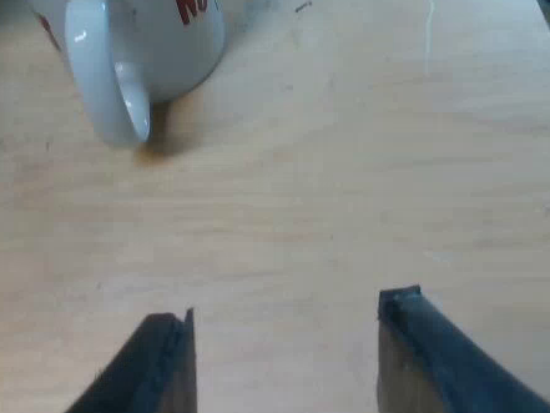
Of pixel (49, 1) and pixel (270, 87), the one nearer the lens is pixel (49, 1).
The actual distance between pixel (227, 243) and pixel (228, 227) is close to 0.8cm.
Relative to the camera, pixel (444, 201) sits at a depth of 30.6cm.
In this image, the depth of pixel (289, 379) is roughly 27.8cm.
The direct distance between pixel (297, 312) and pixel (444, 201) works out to 7.4cm.
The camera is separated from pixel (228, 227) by 31.3cm.
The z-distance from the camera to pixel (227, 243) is 30.9cm.
